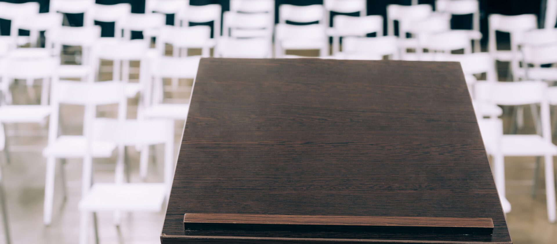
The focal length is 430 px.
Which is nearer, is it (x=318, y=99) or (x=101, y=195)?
(x=318, y=99)

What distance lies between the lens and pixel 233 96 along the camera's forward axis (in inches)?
45.6

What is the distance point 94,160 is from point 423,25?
11.2 ft

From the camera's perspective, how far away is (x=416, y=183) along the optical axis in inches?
37.7

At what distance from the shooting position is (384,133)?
1.07m

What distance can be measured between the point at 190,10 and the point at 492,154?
365 cm

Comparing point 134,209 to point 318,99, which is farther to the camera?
point 134,209

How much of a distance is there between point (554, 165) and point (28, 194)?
3.88 metres

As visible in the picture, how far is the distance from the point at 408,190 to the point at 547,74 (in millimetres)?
3780

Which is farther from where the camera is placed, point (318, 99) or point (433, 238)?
point (318, 99)

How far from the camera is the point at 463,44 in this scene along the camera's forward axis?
154 inches

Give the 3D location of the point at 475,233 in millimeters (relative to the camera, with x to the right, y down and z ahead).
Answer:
(397, 225, 864)

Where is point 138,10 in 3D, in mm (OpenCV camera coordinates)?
(-2267, -1808, 6930)

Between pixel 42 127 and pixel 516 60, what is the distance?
461 centimetres

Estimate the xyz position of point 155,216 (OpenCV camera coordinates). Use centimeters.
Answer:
(-77, 60, 270)

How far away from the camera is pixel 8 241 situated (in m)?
2.39

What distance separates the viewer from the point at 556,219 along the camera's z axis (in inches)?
105

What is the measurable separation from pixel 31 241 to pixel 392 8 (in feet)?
14.1

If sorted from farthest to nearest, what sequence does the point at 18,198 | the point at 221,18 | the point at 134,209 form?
the point at 221,18
the point at 18,198
the point at 134,209

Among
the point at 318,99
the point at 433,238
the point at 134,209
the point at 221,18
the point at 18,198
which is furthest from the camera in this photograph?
the point at 221,18

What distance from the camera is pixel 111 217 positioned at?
8.80 ft

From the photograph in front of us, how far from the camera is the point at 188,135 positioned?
41.3 inches

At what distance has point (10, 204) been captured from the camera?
280cm
